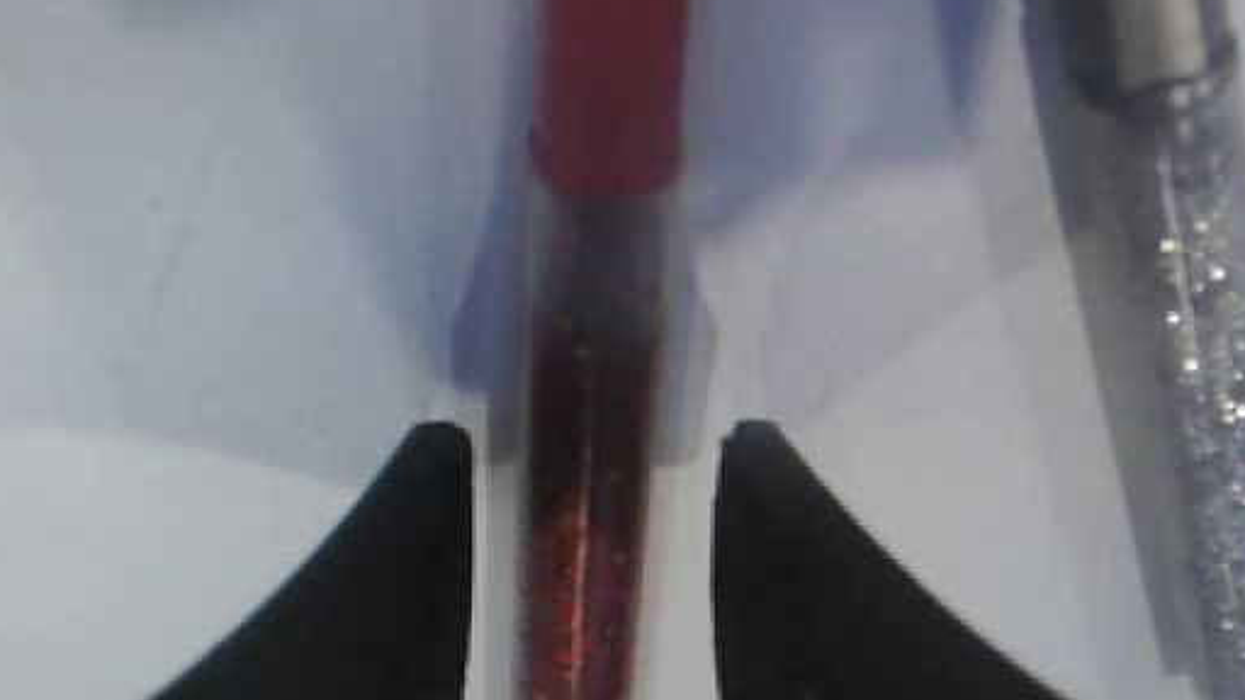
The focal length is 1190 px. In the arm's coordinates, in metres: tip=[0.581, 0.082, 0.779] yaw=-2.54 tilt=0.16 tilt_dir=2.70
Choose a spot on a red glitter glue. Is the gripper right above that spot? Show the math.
Red glitter glue: at (594, 380)
Where the gripper would land: (594, 509)
Gap right in the image ≈ 0.000 m
Gap up in the image ≈ 0.016 m
Image right, in the arm's axes = (cos(yaw), sin(yaw)) = (cos(-2.54), sin(-2.54)) = (-0.824, -0.566)
Image up, in the arm's axes = (-sin(yaw), cos(yaw)) = (0.566, -0.824)
Move = gap right · image right + gap up · image up = 0.000 · (-0.824, -0.566) + 0.016 · (0.566, -0.824) = (0.009, -0.013) m
Target = tip + move = (0.581, 0.082) + (0.009, -0.013) = (0.590, 0.069) m
Distance to move = √(0.009² + (-0.013)²) = 0.016 m
Lined up (within 0.02 m)? 0.016 < 0.02, so yes
